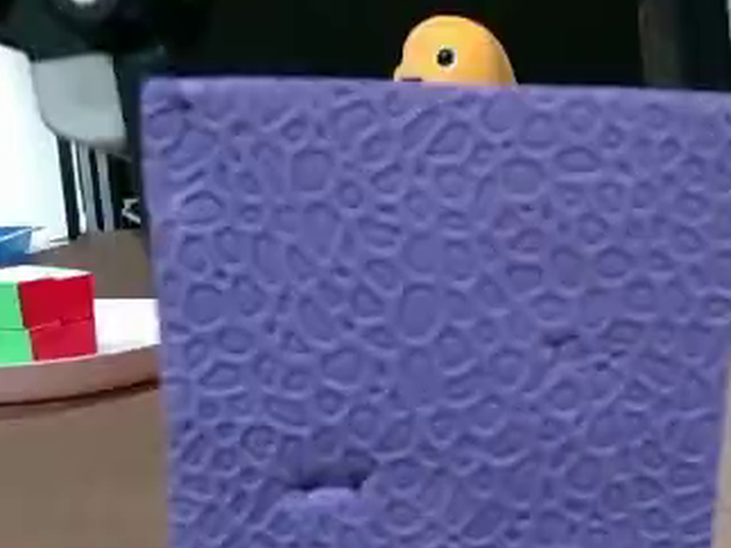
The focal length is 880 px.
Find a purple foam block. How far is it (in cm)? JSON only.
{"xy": [451, 302], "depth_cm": 9.2}
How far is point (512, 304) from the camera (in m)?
0.09
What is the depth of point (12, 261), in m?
1.04
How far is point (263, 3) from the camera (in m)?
1.24
